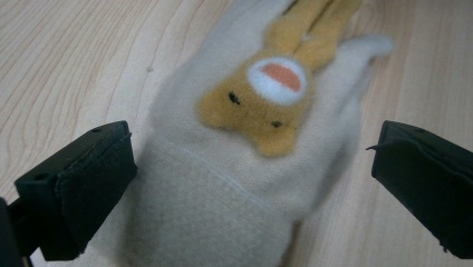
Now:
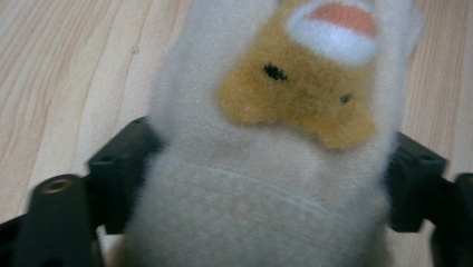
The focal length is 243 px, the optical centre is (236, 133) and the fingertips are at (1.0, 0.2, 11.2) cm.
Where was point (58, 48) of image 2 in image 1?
[87, 63]
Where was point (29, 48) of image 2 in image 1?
[64, 62]
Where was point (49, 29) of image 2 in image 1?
[80, 47]
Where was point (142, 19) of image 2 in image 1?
[156, 44]
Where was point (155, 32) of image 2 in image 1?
[166, 56]
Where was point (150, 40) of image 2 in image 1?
[162, 61]
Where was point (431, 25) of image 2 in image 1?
[387, 70]
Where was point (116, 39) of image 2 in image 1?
[135, 59]
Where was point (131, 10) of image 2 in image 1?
[147, 37]
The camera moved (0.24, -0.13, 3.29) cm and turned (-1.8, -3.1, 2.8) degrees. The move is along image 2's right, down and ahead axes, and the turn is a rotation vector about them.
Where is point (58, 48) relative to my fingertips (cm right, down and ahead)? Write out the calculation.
In image 1: (87, 63)
Lens distortion: small
Corrected for the turn = (87, 63) rotated by (1.8, 3.1, -2.8) degrees = (100, 64)
Disparity in x = 100 - 58 = 42 px
Pixels from centre = 100 - 236 = -136 px
Depth = (focal length · move right - pixels from centre · move ahead) / disparity = (243 · 0.24 - (-136) · 3.29) / 42 = (58.32 - (-447.44)) / 42 = 505.76 / 42 = 12.0 cm
Right of the camera ≈ -8.9 cm
Down from the camera ≈ -4.3 cm
Offset = (right, down, depth) - fingertips = (-8.9, -4.3, 12.0) - (1.0, 0.2, 11.2) = (-9.9, -4.5, 0.8) cm
Between the fingers? no
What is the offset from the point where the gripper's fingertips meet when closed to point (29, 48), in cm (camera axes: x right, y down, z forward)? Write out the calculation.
In image 1: (64, 62)
Lens distortion: small
Corrected for the turn = (64, 62) rotated by (1.8, 3.1, -2.8) degrees = (78, 64)
Disparity in x = 78 - 29 = 49 px
Pixels from centre = 78 - 236 = -158 px
Depth = (focal length · move right - pixels from centre · move ahead) / disparity = (243 · 0.24 - (-158) · 3.29) / 49 = (58.32 - (-519.82)) / 49 = 578.14 / 49 = 11.8 cm
Right of the camera ≈ -10.2 cm
Down from the camera ≈ -4.2 cm
Offset = (right, down, depth) - fingertips = (-10.2, -4.2, 11.8) - (1.0, 0.2, 11.2) = (-11.2, -4.4, 0.6) cm
Between the fingers? no
